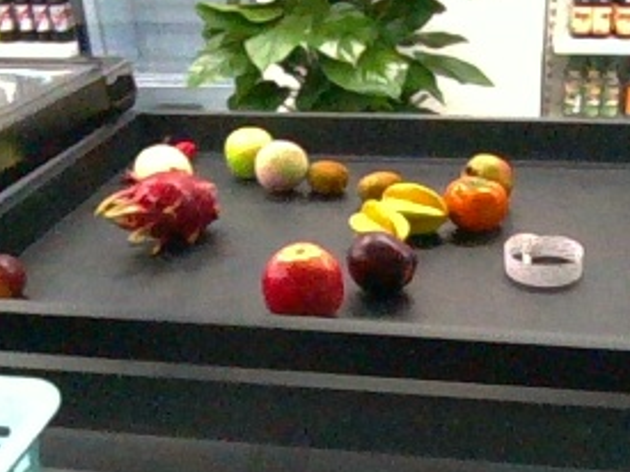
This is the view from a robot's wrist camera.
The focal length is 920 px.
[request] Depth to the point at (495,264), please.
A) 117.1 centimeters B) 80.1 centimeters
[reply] A
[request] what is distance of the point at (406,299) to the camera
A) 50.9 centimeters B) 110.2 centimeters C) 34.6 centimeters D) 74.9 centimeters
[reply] B
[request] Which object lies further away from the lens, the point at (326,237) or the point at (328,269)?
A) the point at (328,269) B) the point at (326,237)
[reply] B
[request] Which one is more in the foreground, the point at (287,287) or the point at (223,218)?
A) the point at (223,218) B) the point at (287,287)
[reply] B
